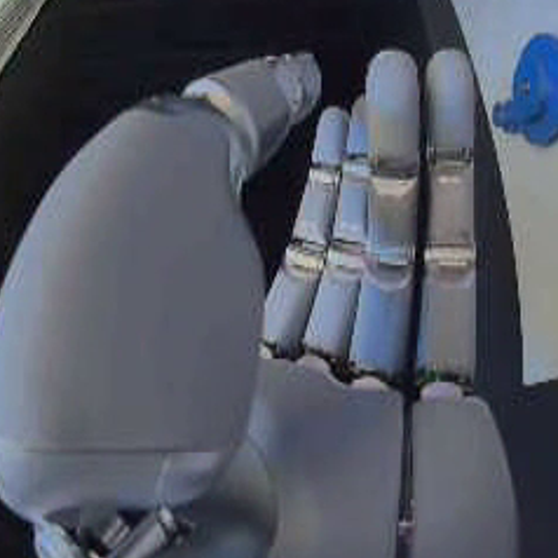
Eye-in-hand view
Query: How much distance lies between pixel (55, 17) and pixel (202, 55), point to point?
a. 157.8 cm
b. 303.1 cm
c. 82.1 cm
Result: c
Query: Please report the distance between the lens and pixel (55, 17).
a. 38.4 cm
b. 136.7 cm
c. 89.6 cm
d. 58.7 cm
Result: c
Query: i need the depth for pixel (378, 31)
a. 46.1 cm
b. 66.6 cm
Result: b
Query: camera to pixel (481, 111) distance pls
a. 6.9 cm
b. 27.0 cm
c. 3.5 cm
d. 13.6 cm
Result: b
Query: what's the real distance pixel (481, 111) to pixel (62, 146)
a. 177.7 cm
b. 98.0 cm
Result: b
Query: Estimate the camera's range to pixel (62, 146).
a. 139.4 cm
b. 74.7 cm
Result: b
